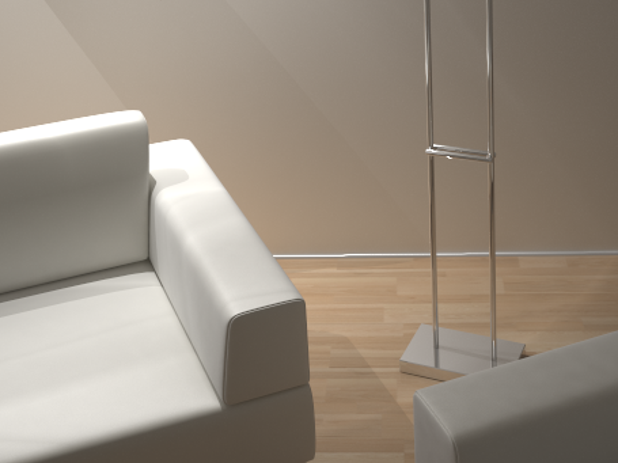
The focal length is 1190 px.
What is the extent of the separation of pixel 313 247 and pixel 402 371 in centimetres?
65

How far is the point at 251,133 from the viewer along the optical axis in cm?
361

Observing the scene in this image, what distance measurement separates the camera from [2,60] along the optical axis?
140 inches

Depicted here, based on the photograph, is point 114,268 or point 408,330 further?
point 408,330

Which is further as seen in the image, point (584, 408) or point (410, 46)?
point (410, 46)

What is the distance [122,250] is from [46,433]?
61cm

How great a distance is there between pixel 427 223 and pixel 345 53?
598mm

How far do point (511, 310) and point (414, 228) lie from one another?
41cm

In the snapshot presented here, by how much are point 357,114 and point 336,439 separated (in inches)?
38.1

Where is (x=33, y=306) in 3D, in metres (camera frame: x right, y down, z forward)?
(-0.64, 0.16, 2.87)

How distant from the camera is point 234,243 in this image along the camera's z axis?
2.70m

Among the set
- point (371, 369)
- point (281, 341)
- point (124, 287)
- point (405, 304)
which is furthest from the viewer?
point (405, 304)

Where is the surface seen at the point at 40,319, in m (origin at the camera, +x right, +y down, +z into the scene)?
(-0.61, 0.19, 2.82)

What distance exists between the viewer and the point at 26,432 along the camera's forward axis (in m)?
2.49

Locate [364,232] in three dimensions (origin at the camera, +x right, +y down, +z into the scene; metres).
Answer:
(0.17, 0.00, 3.74)

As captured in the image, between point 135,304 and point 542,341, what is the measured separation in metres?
1.14

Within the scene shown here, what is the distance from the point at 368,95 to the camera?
353 centimetres

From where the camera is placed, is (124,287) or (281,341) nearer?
(281,341)

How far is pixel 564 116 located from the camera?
3512 mm

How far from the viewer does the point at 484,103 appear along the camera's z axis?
3.51 m

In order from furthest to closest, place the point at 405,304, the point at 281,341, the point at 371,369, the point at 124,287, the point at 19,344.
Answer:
the point at 405,304 > the point at 371,369 > the point at 124,287 > the point at 19,344 > the point at 281,341

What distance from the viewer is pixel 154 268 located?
303cm

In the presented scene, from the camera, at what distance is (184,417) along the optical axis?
2533 millimetres
